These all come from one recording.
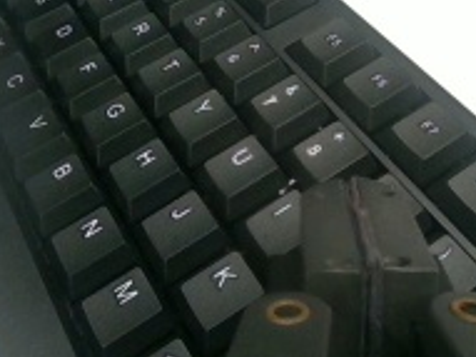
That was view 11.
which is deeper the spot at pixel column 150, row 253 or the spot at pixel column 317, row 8 The spot at pixel column 317, row 8.
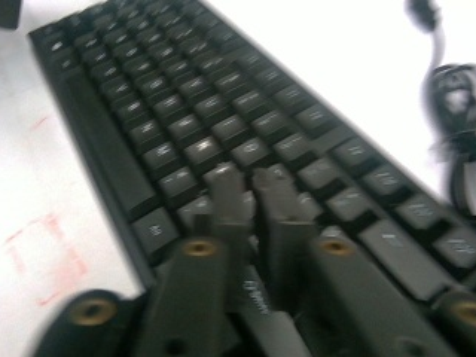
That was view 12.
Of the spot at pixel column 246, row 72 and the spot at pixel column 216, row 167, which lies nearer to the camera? The spot at pixel column 216, row 167.
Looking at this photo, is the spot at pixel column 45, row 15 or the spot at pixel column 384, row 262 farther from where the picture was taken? The spot at pixel column 45, row 15.
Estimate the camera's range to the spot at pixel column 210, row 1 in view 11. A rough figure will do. 163 mm.
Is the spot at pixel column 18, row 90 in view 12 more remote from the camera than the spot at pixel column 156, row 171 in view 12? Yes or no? Yes.
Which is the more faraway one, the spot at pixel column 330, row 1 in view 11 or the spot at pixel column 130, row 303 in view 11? The spot at pixel column 330, row 1 in view 11.
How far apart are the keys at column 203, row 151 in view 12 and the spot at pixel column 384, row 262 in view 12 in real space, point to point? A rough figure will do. 93 mm.
